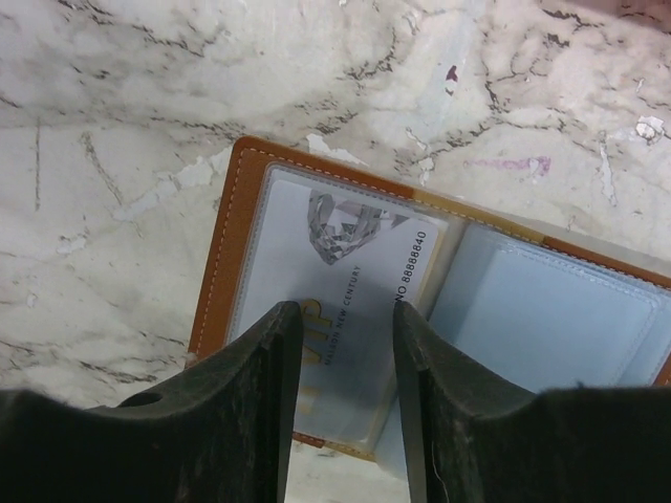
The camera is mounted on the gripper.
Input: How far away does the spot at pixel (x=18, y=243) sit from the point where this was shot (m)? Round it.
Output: 0.17
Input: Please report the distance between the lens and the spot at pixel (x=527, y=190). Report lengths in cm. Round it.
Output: 14
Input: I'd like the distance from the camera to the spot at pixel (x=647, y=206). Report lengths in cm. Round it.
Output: 14
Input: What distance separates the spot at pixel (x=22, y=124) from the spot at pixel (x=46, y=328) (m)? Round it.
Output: 0.08
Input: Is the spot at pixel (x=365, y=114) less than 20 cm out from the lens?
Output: yes
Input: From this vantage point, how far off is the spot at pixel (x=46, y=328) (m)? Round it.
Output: 0.18
